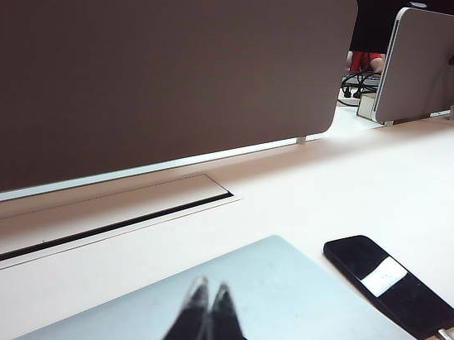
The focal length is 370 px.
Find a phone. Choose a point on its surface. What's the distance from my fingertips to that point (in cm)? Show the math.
Where the fingertips would meet: pixel (211, 298), depth ≈ 9.5 cm
Phone: pixel (389, 286), depth ≈ 45.4 cm
Forward = object depth − fingertip depth = 45.4 − 9.5 = 35.9 cm
Right of the fingertips ≈ 17.8 cm
Down from the fingertips ≈ 13.0 cm
Straight-line distance = √(forward² + right² + down²) = √(35.9² + 17.8² + 13.0²) = 42.1 cm
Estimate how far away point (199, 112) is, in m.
0.683
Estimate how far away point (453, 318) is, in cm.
41.8
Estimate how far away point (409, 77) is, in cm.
113.5
